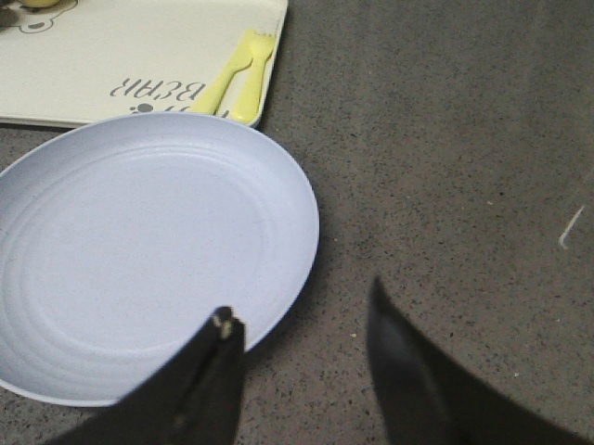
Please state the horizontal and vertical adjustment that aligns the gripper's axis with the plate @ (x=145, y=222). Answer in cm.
Left: 11.0 centimeters, down: 5.0 centimeters
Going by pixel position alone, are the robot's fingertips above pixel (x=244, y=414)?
Yes
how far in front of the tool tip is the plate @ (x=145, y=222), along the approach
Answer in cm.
About 20.3 centimeters
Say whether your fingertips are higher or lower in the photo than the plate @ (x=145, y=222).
Lower
